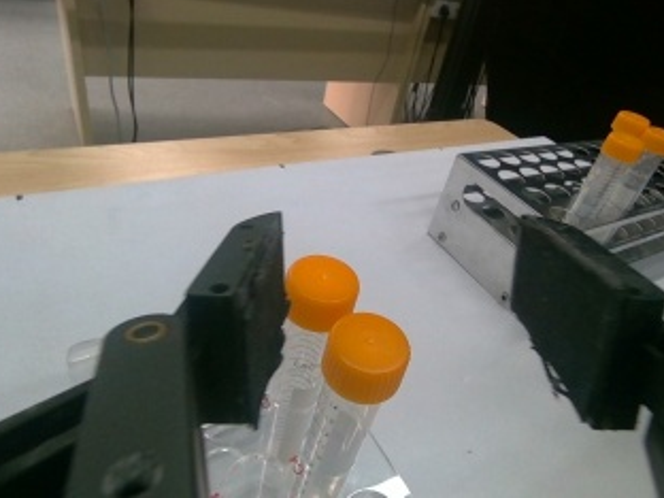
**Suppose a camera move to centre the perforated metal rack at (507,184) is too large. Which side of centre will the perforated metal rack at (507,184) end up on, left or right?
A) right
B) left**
B)

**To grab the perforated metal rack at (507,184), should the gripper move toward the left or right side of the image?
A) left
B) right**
B)

